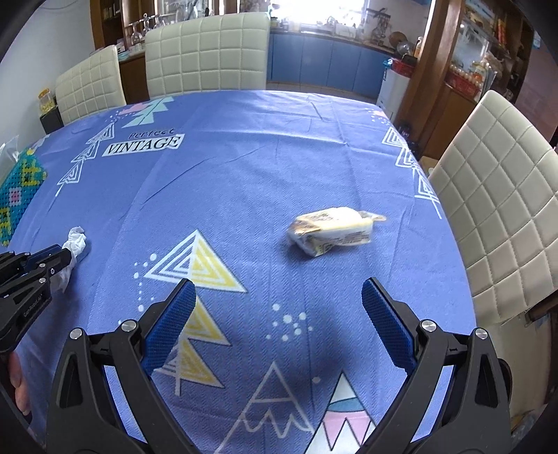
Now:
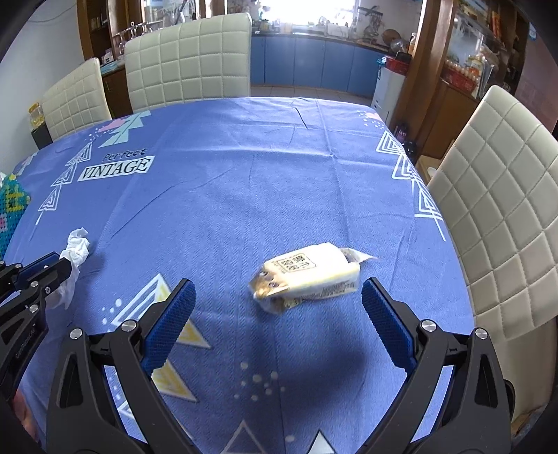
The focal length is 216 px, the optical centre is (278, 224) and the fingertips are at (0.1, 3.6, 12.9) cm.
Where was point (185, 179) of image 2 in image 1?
[216, 154]
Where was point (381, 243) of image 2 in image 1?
[387, 214]
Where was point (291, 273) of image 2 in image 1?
[319, 221]
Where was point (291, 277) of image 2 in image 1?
[320, 223]
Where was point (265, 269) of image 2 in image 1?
[298, 220]
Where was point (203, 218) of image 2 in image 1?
[237, 185]
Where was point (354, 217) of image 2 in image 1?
[364, 191]
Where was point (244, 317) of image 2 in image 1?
[277, 265]
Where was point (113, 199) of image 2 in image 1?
[145, 170]
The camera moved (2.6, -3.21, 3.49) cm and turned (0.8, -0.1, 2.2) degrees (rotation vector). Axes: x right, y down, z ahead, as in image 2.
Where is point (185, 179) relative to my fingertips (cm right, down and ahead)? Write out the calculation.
In image 1: (216, 154)
Lens distortion: too large to triangulate
Depth by eye ~ 23.6 cm
Right of the camera ~ -11.1 cm
Down from the camera ~ -5.3 cm
From the fingertips = (right, down, depth) - fingertips = (-11.1, -5.3, 23.6) - (0.1, 3.6, 12.9) = (-11.2, -8.9, 10.7) cm
Between the fingers? no
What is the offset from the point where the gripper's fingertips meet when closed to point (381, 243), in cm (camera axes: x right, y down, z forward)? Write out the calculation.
In image 1: (387, 214)
Lens distortion: too large to triangulate
Depth by eye ~ 19.0 cm
Right of the camera ~ 9.9 cm
Down from the camera ~ 1.9 cm
From the fingertips = (right, down, depth) - fingertips = (9.9, 1.9, 19.0) - (0.1, 3.6, 12.9) = (9.8, -1.7, 6.1) cm
Between the fingers? no
